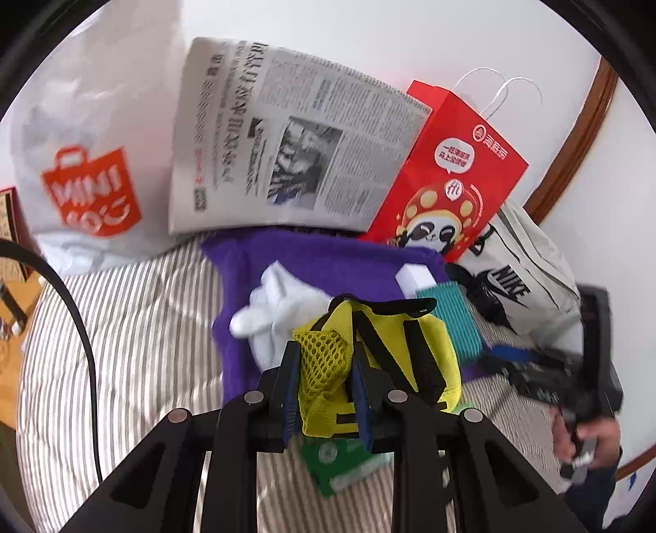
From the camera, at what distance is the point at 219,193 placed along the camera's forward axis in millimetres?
211

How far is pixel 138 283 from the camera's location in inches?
8.65

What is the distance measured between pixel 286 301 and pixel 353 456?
0.155 m

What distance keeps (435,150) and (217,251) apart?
29.4cm

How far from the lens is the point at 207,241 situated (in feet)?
0.827

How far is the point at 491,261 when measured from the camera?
0.407 meters

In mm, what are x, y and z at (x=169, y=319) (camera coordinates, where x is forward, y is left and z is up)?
(215, 152, -34)

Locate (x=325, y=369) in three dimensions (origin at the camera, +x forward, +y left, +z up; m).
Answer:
(0.106, -0.001, -0.037)

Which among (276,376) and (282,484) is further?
(282,484)

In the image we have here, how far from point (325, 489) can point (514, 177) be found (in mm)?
507

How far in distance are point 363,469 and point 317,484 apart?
47 mm

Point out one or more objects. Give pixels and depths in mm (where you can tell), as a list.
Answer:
- purple towel (328, 254): 329 mm
- Miniso bag (90, 164)
- yellow mesh pouch (390, 340)

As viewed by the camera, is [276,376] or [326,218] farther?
[326,218]

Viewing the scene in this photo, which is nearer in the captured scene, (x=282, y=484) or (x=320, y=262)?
(x=282, y=484)

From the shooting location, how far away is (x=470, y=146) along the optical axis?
0.266 metres

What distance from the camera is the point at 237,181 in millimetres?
226

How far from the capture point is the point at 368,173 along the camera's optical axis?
28.1 centimetres

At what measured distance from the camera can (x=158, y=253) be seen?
0.246m
